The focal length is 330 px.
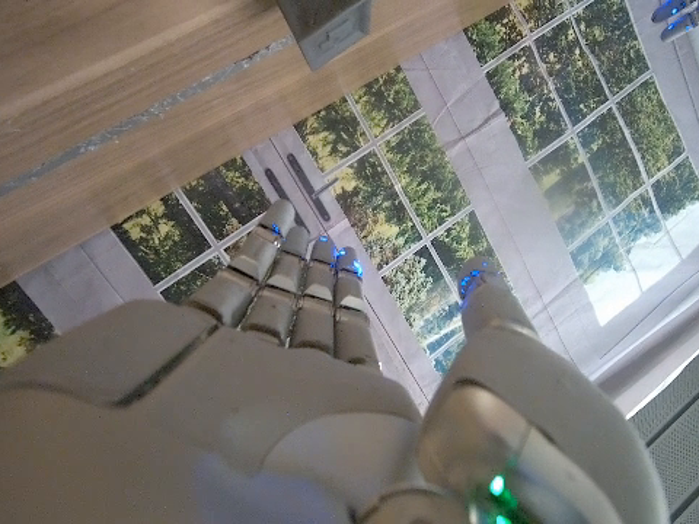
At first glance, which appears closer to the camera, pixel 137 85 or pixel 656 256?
pixel 137 85

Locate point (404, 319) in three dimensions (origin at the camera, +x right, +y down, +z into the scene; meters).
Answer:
(0.109, 0.106, 0.633)

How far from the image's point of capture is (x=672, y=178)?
724 millimetres

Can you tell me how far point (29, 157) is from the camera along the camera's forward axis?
26.5 cm

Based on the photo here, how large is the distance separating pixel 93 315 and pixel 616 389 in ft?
3.504

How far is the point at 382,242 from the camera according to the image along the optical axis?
61.7 centimetres

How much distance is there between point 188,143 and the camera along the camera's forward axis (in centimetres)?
40.4

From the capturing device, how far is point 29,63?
7.53 inches

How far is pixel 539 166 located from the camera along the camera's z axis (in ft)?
2.181

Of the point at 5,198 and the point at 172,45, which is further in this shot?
the point at 5,198

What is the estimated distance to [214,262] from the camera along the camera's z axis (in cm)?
56.5

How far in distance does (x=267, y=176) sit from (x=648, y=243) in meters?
0.851

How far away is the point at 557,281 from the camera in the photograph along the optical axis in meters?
0.684

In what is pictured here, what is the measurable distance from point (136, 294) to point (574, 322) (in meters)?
0.863

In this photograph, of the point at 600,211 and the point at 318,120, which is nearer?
the point at 318,120

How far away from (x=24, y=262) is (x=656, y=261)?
1182 millimetres

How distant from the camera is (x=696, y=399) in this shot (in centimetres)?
114.6

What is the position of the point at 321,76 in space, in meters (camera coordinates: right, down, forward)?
(-0.036, -0.228, 0.444)

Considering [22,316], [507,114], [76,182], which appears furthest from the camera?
[507,114]

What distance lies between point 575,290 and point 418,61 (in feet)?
1.814

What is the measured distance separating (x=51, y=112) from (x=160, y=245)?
33.8 centimetres

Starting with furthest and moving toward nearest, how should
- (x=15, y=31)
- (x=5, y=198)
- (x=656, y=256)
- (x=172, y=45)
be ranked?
(x=656, y=256)
(x=5, y=198)
(x=172, y=45)
(x=15, y=31)

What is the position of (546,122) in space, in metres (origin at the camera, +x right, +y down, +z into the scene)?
(0.410, -0.265, 0.664)
